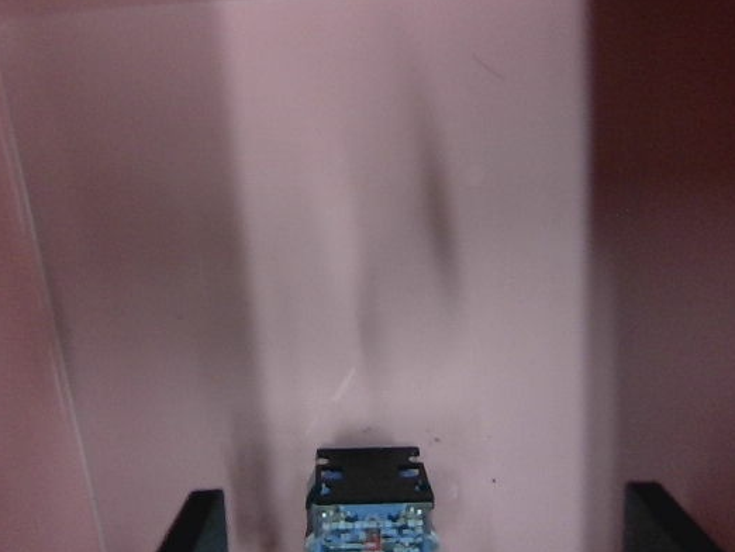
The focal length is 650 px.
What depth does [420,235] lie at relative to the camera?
7.37 inches

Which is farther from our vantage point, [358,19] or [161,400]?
[161,400]

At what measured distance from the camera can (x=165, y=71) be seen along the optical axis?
171mm

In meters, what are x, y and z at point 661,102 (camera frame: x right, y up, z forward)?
(0.082, 0.049, 0.181)

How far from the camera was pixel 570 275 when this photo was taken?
0.194m

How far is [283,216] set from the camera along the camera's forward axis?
183 millimetres

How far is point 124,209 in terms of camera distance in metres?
0.180

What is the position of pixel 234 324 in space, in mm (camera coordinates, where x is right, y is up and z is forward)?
(-39, -14, 191)

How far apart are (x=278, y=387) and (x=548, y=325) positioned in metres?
0.084

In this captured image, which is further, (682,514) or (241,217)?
(241,217)

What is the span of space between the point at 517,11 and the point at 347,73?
0.048 metres

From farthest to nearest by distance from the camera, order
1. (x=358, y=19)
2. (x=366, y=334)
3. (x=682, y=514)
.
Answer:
1. (x=366, y=334)
2. (x=358, y=19)
3. (x=682, y=514)

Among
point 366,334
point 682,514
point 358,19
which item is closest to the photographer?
point 682,514

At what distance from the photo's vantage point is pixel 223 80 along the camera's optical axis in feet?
0.565

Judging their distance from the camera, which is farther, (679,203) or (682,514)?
(679,203)

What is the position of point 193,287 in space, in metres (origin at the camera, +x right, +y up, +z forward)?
(-0.050, -0.003, 0.187)

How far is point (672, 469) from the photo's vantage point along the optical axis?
0.215m

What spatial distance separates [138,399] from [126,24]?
105 mm

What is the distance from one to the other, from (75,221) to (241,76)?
61 mm

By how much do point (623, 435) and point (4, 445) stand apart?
0.178m

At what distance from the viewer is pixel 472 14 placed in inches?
6.77

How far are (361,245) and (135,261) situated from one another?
6.3 cm

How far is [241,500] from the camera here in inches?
8.15
